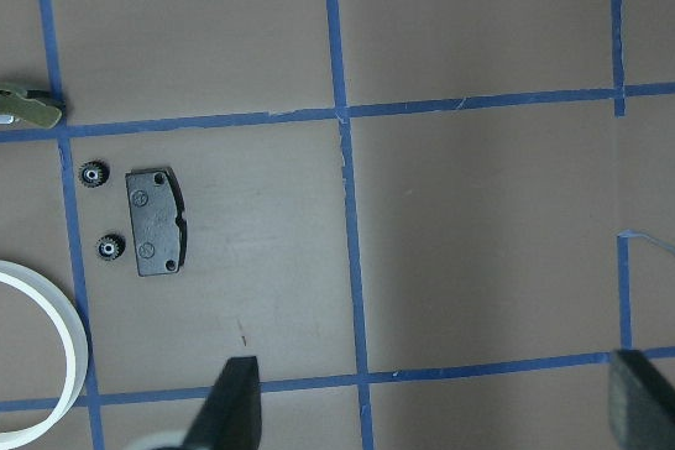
The sideways correction needed to align the end effector with the gears at pixel (x=93, y=177) is 26.2 cm to the left.
The gears at pixel (x=93, y=177) lies ahead of the gripper tips, along the gripper axis, by 33.1 cm.
In the gripper's frame, the gears at pixel (x=93, y=177) sits relative to its pointing line, up or down, at 0.8 cm up.
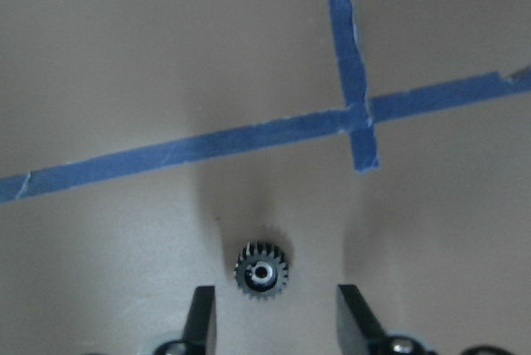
The sideways correction needed to align the end effector with the bearing gear at pixel (x=260, y=273) is 0.5 cm to the left.
The bearing gear at pixel (x=260, y=273) lies ahead of the gripper tips, along the gripper axis, by 1.0 cm.
In the gripper's frame, the bearing gear at pixel (x=260, y=273) sits relative to its pointing line, up or down, at 1.2 cm up.
